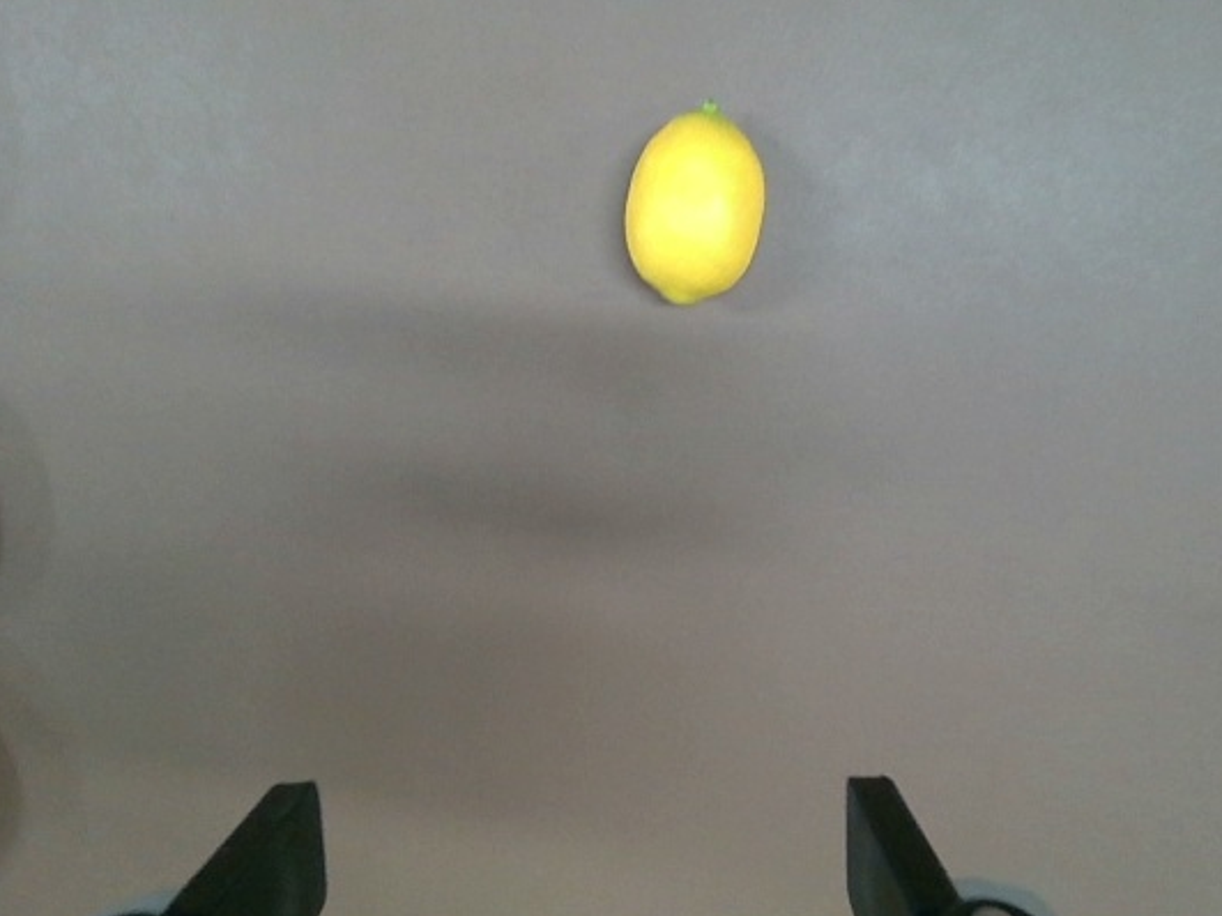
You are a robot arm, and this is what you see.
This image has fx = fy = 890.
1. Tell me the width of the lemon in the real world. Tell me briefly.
My estimate is 0.064 m.
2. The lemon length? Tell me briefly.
Around 0.091 m, longest side.
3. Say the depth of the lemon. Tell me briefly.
Estimated at 0.393 m.
